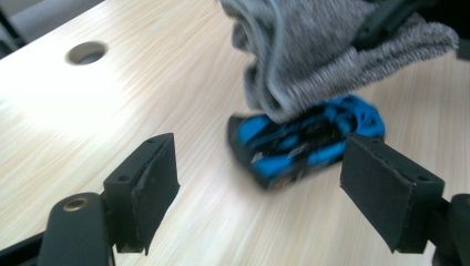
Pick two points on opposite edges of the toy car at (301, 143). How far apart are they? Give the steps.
Actual span ~ 13.3 cm
Edges: (235, 155), (384, 130)
Span in pixels = sqrt((384 - 235)**2 + (155 - 130)**2) = 151 px
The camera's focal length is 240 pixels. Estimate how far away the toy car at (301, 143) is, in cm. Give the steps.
Depth = focal length * actual span / span in pixels = 240 * 13.3 / 151 = 21.1 cm
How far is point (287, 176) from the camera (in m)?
0.188
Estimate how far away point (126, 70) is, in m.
0.289
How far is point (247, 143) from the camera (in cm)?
19.5
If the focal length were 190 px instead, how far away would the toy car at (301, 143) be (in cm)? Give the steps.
Depth = focal length * actual span / span in pixels = 190 * 13.3 / 151 = 16.7 cm
